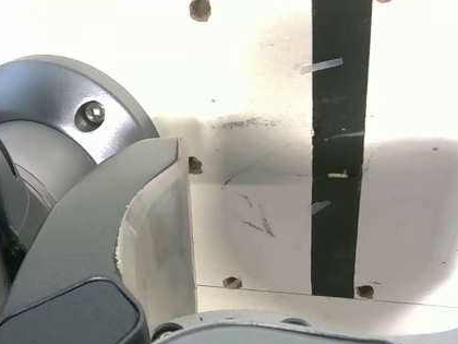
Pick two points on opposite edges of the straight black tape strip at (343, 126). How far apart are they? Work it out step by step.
Actual size ≈ 2.0 cm
Edges: (312, 125), (364, 128)
Size in the image = √((364 - 312)² + (128 - 125)²) = 52 px
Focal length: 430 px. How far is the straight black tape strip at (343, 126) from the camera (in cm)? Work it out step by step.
Depth = focal length × actual size / size in the image = 430 × 2.0 / 52 = 16.5 cm
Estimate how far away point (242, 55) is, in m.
0.168
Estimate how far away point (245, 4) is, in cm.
15.9
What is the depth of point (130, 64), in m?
0.182
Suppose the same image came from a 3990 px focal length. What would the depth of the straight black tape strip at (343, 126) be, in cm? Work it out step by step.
Depth = focal length × actual size / size in the image = 3990 × 2.0 / 52 = 153.5 cm
